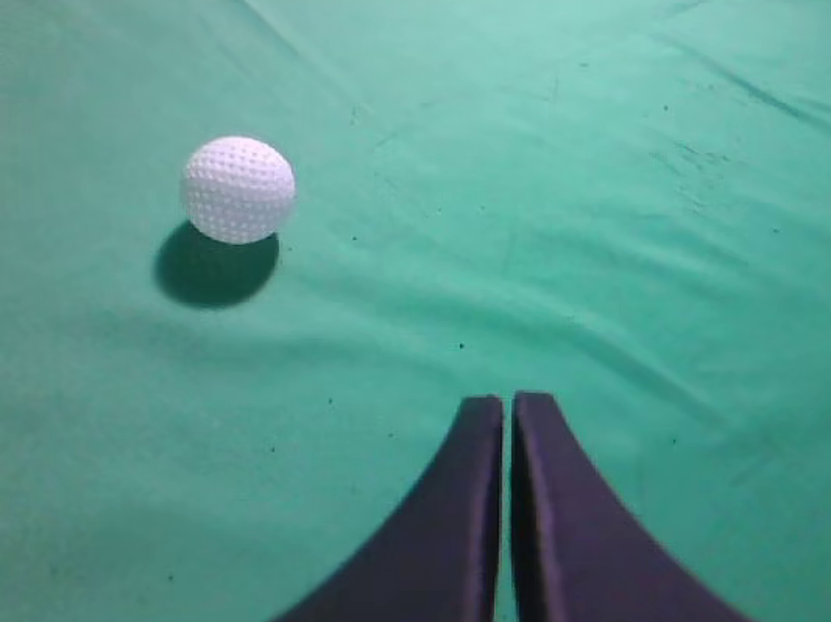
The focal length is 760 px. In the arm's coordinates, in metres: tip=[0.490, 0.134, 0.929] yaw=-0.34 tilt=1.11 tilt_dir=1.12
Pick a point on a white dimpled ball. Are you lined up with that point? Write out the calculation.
White dimpled ball: pixel (237, 180)
Where the gripper would land if it went straight down: below the image
Gap right in the image: about -0.077 m
Gap up in the image: about 0.142 m
Image right, in the arm's axes = (cos(yaw), sin(yaw)) = (cos(-0.34), sin(-0.34)) = (0.943, -0.333)
Image up, in the arm's axes = (-sin(yaw), cos(yaw)) = (0.333, 0.943)
Move = gap right * image right + gap up * image up = -0.077 * (0.943, -0.333) + 0.142 * (0.333, 0.943) = (-0.025, 0.160) m
Goal = tip + move = (0.490, 0.134) + (-0.025, 0.160) = (0.465, 0.294) m
Distance to move = sqrt((-0.025)^2 + 0.160^2) = 0.162 m
Lined up (within 0.02 m)? 0.162 >= 0.02, so no
